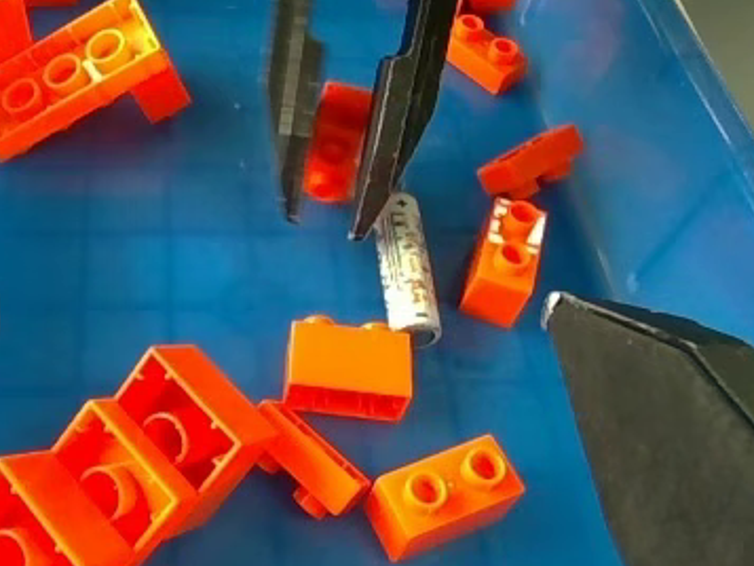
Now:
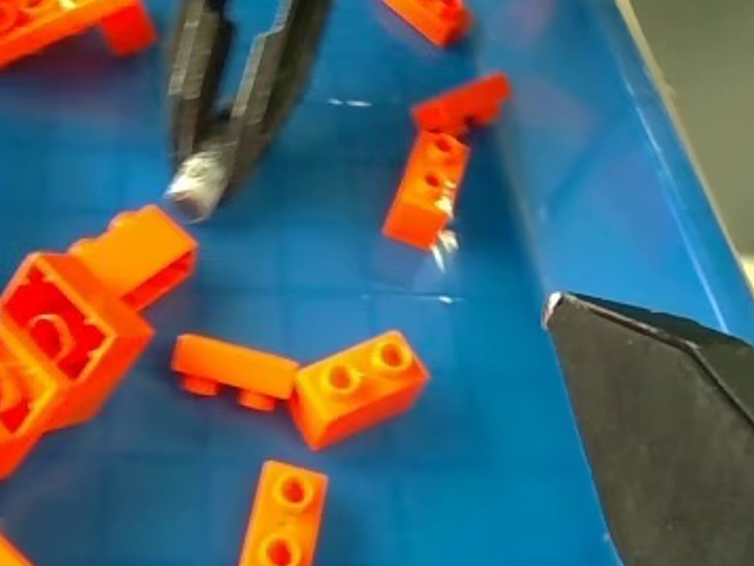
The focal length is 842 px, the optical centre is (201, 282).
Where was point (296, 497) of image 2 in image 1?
out of view
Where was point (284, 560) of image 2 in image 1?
out of view
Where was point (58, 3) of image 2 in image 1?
[85, 74]
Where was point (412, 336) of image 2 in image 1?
[504, 441]
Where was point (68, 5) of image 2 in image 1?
[96, 76]
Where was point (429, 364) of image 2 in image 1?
[523, 472]
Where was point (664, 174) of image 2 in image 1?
out of view
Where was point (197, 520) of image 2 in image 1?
out of view
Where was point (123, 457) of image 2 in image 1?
out of view
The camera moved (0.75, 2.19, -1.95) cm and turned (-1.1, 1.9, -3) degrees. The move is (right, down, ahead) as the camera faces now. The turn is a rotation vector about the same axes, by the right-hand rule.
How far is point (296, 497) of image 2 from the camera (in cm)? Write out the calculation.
Match in image 1: out of view, so can't triangulate
Estimated depth ≈ 19.3 cm
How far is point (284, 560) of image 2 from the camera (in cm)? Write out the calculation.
Match in image 1: out of view, so can't triangulate
Estimated depth ≈ 18.6 cm
